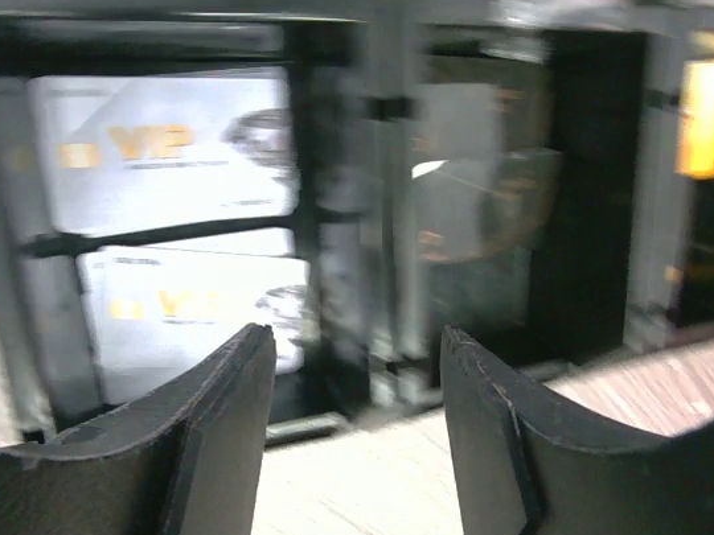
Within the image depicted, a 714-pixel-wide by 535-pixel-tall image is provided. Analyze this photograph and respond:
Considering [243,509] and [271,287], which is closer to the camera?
[243,509]

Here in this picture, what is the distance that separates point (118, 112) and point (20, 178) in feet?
0.141

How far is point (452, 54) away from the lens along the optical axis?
0.221 meters

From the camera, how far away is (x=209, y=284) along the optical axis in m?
0.228

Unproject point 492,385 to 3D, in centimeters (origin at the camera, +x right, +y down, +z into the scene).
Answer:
(2.5, 2.2, 9.5)

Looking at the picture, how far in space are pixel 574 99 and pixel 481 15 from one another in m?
0.090

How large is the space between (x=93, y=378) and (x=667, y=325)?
0.809 ft

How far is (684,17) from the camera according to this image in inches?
7.57

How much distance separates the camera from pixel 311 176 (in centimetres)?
21.8

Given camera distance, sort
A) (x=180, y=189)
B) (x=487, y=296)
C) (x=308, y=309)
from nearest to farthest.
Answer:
(x=180, y=189), (x=308, y=309), (x=487, y=296)

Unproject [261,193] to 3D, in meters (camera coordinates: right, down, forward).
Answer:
(-0.039, -0.030, 0.213)

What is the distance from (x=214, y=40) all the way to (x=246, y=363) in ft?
0.384

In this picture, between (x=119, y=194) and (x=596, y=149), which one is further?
(x=596, y=149)

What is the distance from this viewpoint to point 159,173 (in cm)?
19.7

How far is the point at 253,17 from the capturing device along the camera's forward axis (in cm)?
14.6

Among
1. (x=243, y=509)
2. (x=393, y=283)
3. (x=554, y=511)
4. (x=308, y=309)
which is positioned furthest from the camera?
(x=308, y=309)

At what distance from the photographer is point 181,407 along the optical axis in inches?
3.41

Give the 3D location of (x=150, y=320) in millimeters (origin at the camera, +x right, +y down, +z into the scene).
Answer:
(-88, 23, 223)

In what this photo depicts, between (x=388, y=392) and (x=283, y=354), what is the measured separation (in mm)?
74

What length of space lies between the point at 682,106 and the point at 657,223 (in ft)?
0.154

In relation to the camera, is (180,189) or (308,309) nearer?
(180,189)

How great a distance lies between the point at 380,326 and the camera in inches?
7.19

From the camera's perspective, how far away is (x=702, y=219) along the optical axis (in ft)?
1.012
